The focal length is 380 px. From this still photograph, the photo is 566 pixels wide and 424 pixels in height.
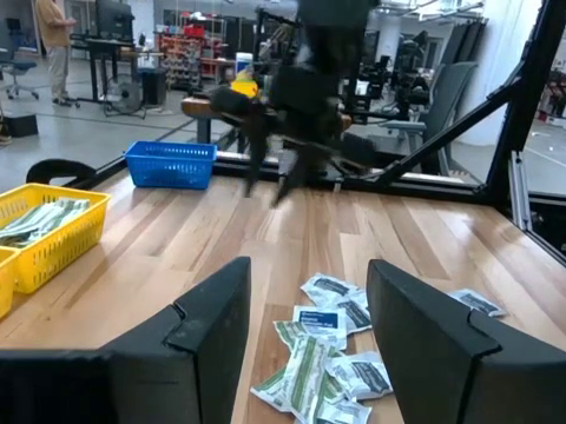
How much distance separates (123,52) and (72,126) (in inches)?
37.49

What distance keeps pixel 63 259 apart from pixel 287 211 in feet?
1.094

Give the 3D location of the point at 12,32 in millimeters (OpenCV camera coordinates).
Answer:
(-2883, -1914, 4035)

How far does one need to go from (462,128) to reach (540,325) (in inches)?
16.25

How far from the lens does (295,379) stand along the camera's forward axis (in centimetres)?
29.8

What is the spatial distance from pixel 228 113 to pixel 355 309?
245 mm

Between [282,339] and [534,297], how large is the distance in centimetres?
32.4

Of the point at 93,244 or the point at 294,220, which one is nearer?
the point at 93,244

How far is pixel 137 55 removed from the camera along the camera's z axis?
3.968m

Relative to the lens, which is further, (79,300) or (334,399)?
(79,300)

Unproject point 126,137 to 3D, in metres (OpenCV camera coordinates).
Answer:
(-1.492, -0.713, 3.639)

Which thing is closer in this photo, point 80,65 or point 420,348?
point 420,348

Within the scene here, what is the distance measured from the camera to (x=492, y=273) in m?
0.499

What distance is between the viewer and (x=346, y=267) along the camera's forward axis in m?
0.477

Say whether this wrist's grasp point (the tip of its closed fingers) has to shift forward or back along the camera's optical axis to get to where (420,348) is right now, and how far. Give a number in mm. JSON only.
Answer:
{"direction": "back", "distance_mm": 33}

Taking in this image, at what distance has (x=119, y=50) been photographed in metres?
4.002

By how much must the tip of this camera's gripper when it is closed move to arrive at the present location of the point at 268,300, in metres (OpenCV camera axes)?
(-0.025, 0.073, 0.290)

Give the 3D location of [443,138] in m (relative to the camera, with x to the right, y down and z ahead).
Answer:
(0.303, -0.138, 0.722)

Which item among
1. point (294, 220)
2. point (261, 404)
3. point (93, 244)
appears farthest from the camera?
point (294, 220)

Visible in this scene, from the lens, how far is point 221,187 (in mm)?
705

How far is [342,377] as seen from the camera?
0.305 meters

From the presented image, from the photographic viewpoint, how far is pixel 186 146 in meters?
0.711

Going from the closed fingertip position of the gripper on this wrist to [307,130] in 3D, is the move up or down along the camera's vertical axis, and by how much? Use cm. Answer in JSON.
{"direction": "up", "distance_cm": 10.3}

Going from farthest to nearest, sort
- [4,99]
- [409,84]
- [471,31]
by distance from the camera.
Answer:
1. [4,99]
2. [471,31]
3. [409,84]

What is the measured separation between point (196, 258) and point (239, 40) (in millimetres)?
3720

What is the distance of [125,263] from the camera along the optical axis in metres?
0.439

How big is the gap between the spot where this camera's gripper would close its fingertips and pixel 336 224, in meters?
0.497
